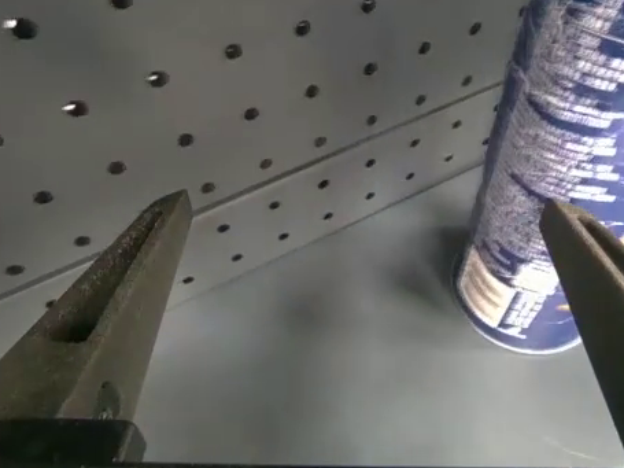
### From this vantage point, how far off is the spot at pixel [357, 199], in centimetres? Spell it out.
Twenty-two centimetres.

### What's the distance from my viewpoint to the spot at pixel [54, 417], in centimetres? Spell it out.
Seven centimetres.

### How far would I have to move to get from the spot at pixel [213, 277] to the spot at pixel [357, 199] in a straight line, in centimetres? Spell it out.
Eight centimetres.

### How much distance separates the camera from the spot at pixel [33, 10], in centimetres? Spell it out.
Eleven centimetres.

